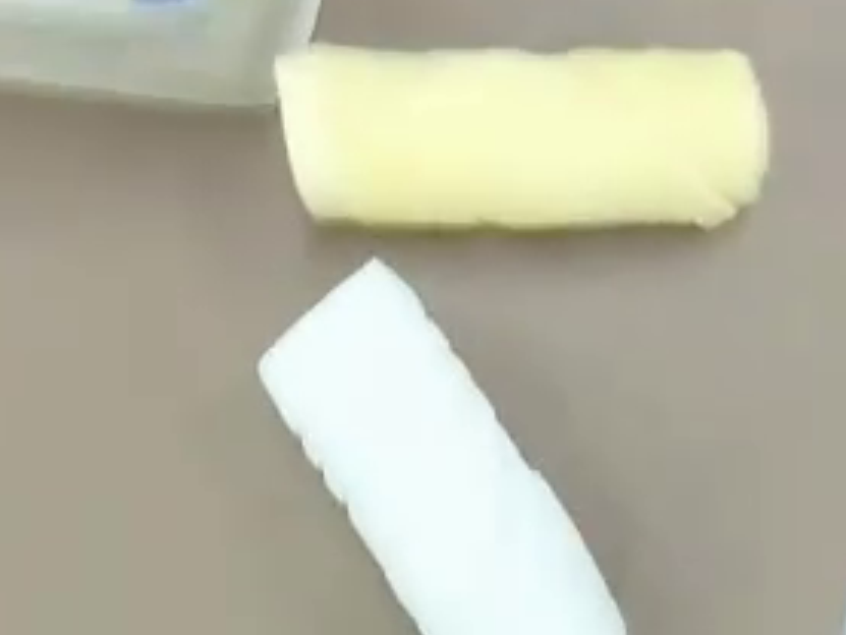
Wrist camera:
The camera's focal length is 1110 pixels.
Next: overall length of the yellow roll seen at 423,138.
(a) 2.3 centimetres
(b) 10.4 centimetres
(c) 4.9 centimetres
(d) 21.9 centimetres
(d)
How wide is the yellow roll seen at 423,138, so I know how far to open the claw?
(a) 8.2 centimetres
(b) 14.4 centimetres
(a)
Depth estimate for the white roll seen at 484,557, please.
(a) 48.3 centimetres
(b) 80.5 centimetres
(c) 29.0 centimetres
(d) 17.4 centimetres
(a)
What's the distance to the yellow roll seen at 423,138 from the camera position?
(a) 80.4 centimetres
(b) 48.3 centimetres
(b)
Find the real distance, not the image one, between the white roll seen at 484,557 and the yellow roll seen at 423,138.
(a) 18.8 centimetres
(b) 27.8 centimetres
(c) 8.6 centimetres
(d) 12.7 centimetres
(a)
